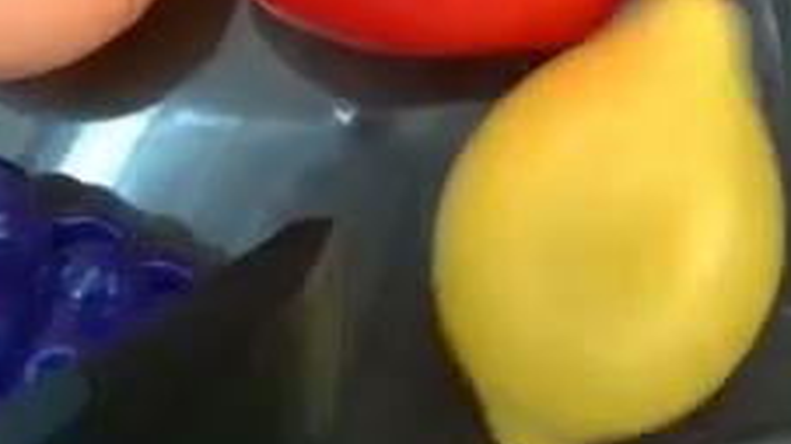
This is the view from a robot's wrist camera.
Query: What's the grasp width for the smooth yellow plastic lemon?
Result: 1.7 inches.
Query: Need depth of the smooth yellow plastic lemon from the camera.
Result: 5.1 inches.
